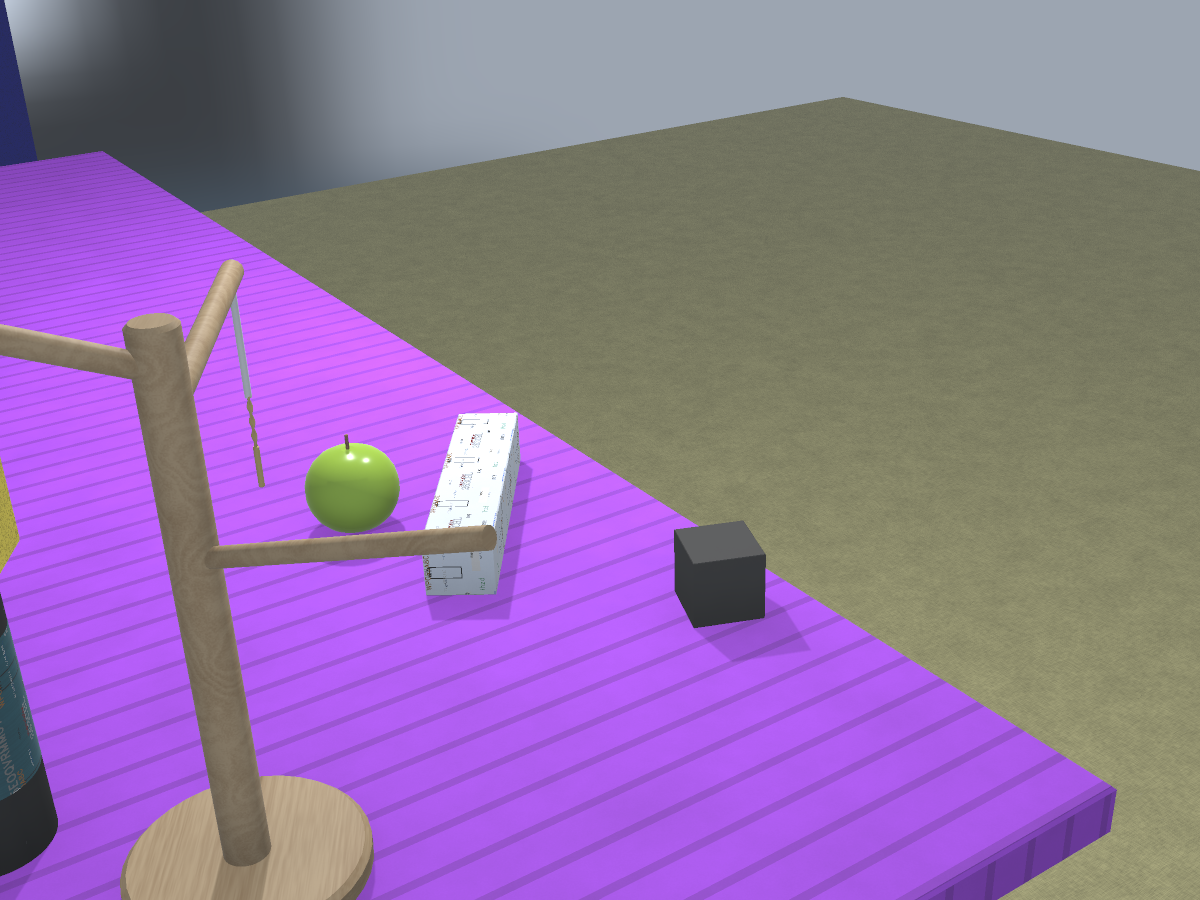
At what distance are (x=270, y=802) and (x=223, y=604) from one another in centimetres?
13.9

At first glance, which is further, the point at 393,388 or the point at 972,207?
the point at 972,207

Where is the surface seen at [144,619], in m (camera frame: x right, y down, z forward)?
(-0.279, 0.104, 0.842)

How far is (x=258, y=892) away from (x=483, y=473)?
1.215ft

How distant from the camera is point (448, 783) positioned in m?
0.69

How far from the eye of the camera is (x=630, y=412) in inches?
132.98

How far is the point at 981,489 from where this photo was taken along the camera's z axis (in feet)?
9.66

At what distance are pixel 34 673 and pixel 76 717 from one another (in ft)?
0.19

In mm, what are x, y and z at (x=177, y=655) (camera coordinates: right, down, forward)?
(-247, 120, 804)

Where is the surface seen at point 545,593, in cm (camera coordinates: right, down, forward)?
(-3.4, 8.9, 85.4)

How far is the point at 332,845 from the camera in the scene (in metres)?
0.63

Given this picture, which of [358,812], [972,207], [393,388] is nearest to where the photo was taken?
[358,812]

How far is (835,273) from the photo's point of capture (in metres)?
4.30

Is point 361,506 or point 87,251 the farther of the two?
point 87,251

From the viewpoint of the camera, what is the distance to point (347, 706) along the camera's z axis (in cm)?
75.3

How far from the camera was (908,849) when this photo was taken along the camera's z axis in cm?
63.6

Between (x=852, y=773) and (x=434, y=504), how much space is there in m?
0.33

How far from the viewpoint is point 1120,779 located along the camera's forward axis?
207.1 cm

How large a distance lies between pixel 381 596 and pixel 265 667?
9.4cm

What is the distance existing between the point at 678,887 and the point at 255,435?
0.31m

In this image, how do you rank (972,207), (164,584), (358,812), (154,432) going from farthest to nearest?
(972,207), (164,584), (358,812), (154,432)

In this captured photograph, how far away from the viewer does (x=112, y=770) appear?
27.90 inches

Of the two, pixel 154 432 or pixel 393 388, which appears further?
pixel 393 388
